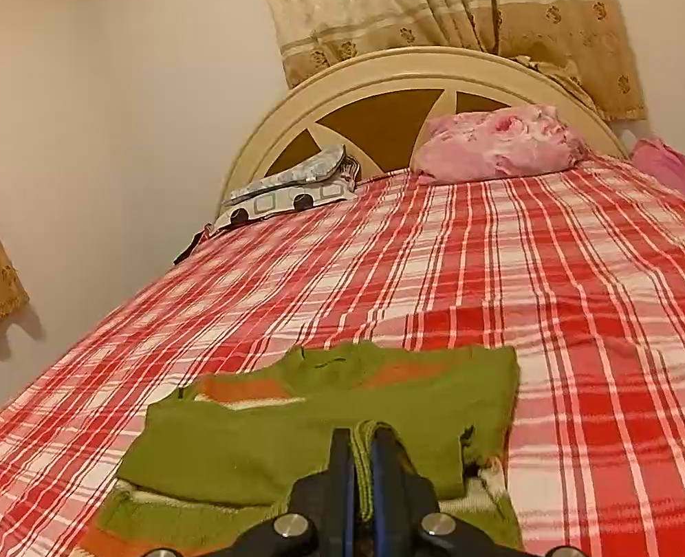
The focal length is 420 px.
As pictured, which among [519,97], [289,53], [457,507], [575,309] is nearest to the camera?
[457,507]

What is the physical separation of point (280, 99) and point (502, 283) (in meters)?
1.62

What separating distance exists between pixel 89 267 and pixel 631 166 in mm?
2399

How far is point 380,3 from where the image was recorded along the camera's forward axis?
5.129 feet

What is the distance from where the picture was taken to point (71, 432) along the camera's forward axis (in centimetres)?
54.4

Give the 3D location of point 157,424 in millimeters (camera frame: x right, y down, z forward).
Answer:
(-215, 161, 430)

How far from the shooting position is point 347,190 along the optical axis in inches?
62.83

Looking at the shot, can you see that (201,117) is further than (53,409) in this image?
Yes

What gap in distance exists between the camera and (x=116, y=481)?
408 mm

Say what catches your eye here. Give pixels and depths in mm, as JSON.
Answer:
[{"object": "cream headboard", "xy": [401, 65], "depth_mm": 1612}, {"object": "pink pillow", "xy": [497, 144], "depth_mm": 1259}, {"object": "patterned white cushion", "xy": [284, 196], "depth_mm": 1643}]

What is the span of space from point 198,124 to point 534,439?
216.2 cm

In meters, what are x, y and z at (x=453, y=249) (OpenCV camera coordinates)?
(0.204, -0.056, 0.764)

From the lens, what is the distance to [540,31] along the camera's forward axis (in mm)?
1413

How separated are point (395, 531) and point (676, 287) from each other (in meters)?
0.56

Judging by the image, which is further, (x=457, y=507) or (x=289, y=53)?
(x=289, y=53)

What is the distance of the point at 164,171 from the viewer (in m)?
2.18

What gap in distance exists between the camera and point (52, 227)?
1695 millimetres

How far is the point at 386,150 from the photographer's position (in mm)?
1779
